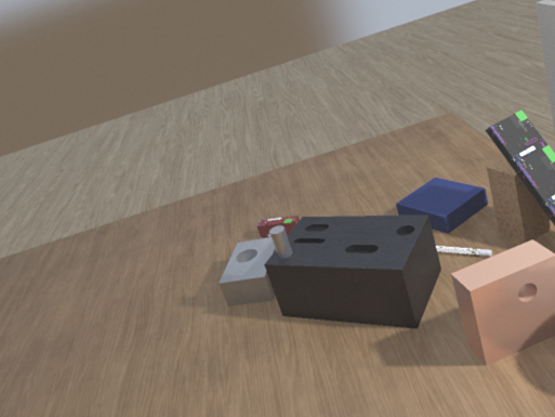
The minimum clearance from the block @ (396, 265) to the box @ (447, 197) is 7.7 cm.
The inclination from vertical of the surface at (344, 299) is 0°.
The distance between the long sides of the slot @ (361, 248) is 1.7 cm.
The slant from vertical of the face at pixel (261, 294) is 0°.
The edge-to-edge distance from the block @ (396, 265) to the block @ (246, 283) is 2.8 cm.
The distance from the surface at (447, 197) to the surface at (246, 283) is 30.0 cm.
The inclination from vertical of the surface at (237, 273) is 90°.
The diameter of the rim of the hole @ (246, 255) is 3.2 cm.
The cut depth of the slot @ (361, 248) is 0.9 cm.
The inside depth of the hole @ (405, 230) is 0.9 cm.
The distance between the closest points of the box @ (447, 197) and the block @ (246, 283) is 17.3 cm.
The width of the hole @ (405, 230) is 2.1 cm.
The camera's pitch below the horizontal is 25°.
